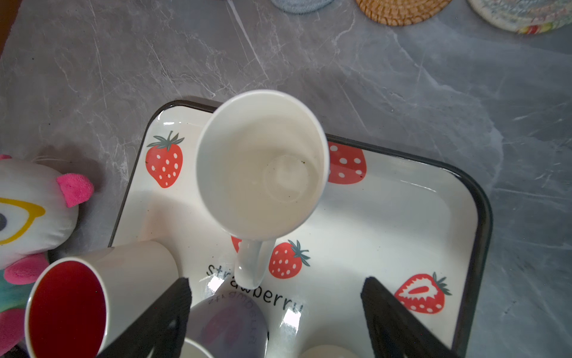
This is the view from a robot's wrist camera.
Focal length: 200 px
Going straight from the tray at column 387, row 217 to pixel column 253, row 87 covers 19.7 cm.
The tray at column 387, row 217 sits 18.9 cm from the camera.
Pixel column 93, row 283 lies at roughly 19.5 cm from the camera.
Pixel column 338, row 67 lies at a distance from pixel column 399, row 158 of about 11.3 cm.
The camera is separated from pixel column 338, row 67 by 22.1 cm.
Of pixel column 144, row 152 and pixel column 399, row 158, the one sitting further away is pixel column 144, row 152.
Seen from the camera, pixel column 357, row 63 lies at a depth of 21.7 cm.
